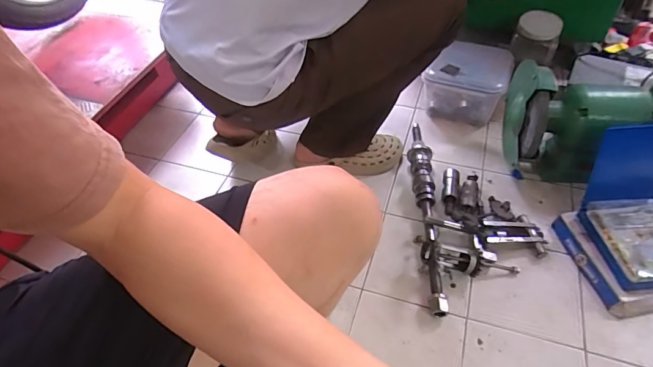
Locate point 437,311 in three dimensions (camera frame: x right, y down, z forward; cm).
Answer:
(20.2, 23.2, 76.2)

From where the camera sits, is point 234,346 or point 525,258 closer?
point 234,346

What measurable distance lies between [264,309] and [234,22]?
1.678 ft

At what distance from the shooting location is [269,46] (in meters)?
0.667

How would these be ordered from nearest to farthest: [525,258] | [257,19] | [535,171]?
[257,19], [525,258], [535,171]

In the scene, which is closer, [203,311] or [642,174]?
[203,311]

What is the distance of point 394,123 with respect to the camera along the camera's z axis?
114.5cm

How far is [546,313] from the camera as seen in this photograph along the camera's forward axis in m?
0.777

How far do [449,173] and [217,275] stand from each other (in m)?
0.779

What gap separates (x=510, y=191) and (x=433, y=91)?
35.1 cm

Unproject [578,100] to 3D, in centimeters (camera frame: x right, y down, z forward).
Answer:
(56.6, -18.8, 94.1)

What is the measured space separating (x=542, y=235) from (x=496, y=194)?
13.3 cm

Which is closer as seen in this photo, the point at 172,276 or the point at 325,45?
the point at 172,276

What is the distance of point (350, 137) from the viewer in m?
1.013

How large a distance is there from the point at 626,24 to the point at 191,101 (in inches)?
56.12

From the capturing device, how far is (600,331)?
0.747 meters

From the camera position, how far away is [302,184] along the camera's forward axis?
0.379m

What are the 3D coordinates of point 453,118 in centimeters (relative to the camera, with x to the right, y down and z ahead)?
(36.0, -18.5, 118.5)

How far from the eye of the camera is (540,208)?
94.7cm

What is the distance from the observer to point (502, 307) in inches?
30.87

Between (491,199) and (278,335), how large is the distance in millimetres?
790

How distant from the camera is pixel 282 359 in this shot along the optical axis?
275mm

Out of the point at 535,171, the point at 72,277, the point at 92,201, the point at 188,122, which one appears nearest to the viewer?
the point at 92,201
